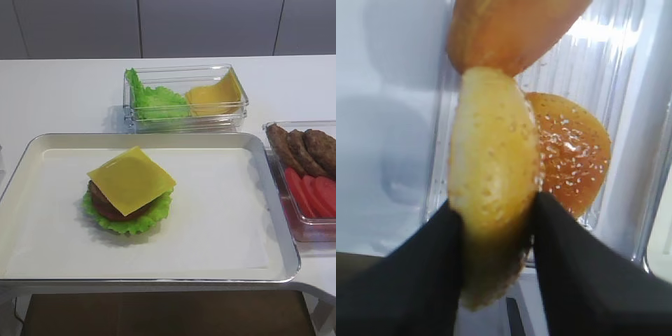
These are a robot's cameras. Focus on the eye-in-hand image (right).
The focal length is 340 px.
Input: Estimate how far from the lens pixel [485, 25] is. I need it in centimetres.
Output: 15.3 cm
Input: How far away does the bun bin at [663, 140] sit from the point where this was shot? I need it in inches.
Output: 9.1 in
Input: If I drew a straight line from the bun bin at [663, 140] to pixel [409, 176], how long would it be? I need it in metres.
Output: 0.173 m
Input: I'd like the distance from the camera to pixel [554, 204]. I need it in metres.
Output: 0.108 m
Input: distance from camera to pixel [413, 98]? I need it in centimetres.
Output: 22.3 cm
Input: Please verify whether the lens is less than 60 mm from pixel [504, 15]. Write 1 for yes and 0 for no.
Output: 0
